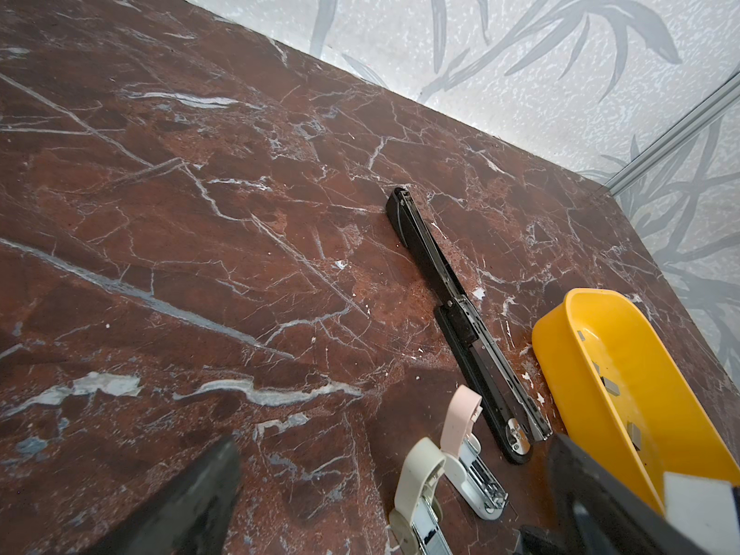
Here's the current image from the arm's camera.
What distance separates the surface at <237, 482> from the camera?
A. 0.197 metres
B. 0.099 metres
B
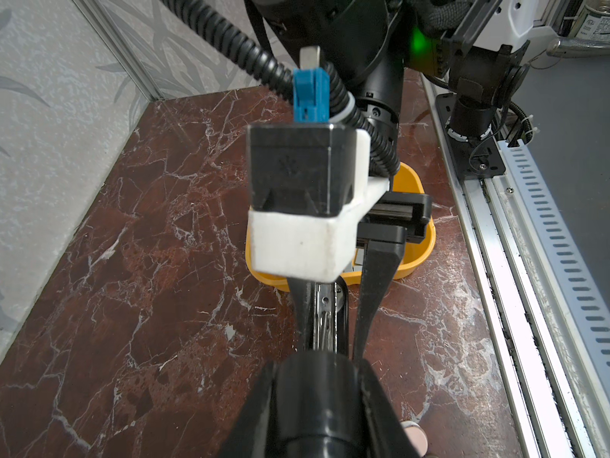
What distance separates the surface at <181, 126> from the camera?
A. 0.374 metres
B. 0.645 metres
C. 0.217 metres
B
